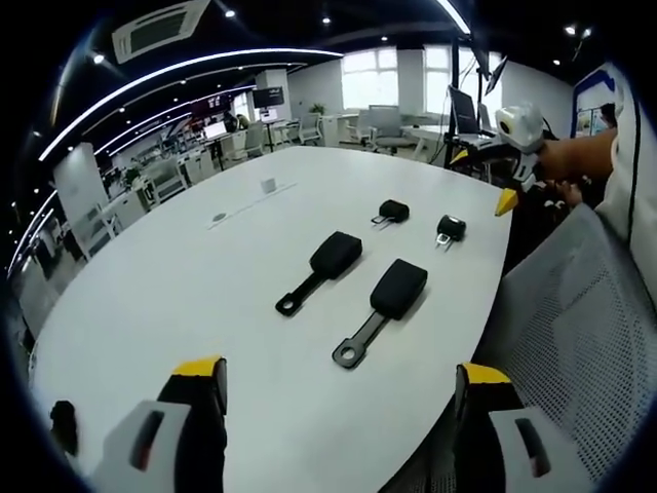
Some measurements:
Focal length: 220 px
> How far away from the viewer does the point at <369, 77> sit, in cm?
The range from the camera to the point at <369, 77> is 363.4 cm.
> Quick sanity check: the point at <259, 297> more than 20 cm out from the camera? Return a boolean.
True
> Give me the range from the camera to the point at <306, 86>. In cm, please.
Looking through the camera, the point at <306, 86> is about 447.9 cm away.
